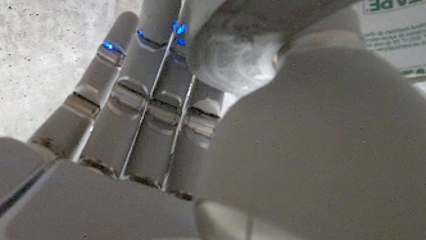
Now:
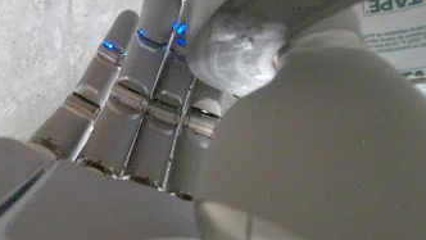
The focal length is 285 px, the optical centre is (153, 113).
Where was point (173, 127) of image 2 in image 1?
moved
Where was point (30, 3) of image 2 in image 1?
[70, 76]
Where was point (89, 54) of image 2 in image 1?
hidden
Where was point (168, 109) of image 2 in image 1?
moved
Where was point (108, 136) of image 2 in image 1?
moved
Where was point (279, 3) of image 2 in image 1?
on the gripper
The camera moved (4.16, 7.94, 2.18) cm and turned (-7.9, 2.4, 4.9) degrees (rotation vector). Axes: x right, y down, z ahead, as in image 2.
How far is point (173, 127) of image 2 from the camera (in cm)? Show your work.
In image 1: it moved, so can't triangulate
Depth by eye ≈ 11.7 cm
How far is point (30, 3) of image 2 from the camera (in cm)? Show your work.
In image 1: (70, 76)
Lens distortion: small, but non-square pixels can throw off triangulation
Depth by eye ≈ 71.3 cm
